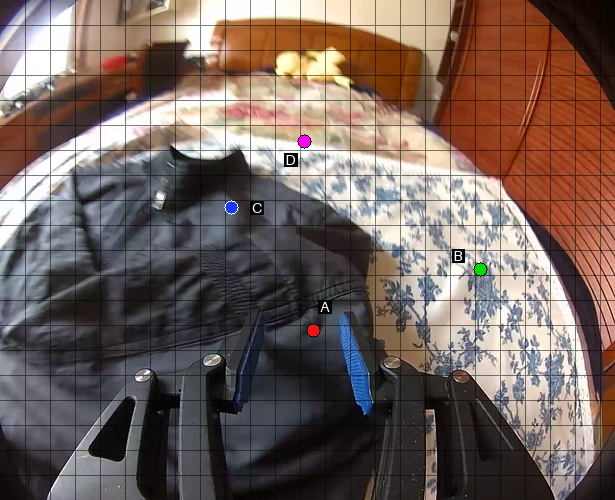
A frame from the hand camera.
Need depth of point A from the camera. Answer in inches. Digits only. 6.0
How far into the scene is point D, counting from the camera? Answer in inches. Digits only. 18.9
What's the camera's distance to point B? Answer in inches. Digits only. 9.8
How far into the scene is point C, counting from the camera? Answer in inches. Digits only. 9.9
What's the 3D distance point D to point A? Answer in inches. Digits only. 17.5
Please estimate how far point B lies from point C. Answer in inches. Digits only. 12.7
